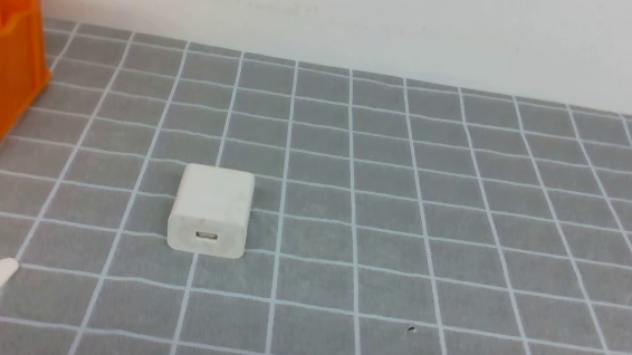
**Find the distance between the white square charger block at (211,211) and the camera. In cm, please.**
39.0 cm, roughly.

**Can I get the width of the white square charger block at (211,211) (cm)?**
It's about 4.5 cm across.

